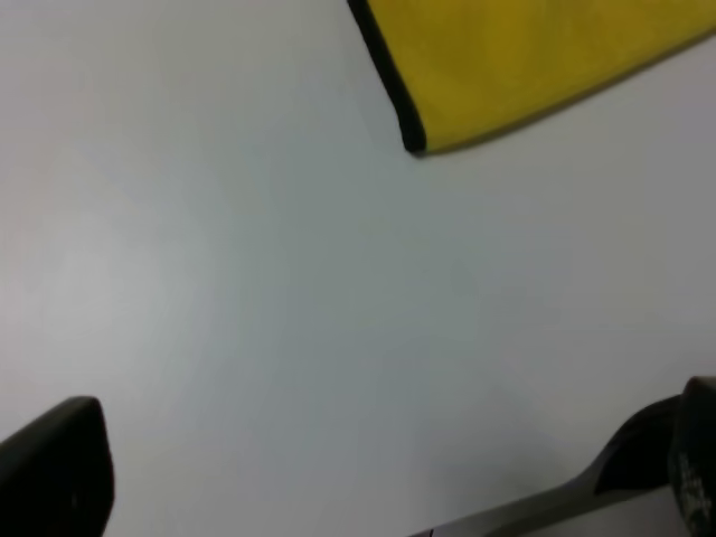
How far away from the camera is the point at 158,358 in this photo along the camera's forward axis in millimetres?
307

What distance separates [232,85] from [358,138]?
68 millimetres

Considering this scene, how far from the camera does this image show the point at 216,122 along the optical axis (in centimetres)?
33.3

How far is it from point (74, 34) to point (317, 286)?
0.586 ft

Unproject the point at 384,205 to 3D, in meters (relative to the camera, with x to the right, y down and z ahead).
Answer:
(0.013, -0.028, 0.322)

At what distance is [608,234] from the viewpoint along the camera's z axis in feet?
1.040

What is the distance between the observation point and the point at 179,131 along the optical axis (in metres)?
0.332

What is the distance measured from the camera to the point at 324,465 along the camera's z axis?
0.295m

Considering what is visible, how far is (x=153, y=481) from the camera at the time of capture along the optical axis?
29.5 cm

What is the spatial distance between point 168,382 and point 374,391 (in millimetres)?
92

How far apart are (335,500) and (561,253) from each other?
150 mm

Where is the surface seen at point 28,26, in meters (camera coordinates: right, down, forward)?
(-0.165, -0.120, 0.346)

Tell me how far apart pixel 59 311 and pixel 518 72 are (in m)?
0.242

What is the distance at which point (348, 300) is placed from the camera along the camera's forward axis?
31.2 centimetres

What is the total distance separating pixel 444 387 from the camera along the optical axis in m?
0.302

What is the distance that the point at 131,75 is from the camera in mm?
339

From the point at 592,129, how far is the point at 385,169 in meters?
0.101

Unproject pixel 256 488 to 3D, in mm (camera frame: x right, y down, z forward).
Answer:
(-43, 96, 293)
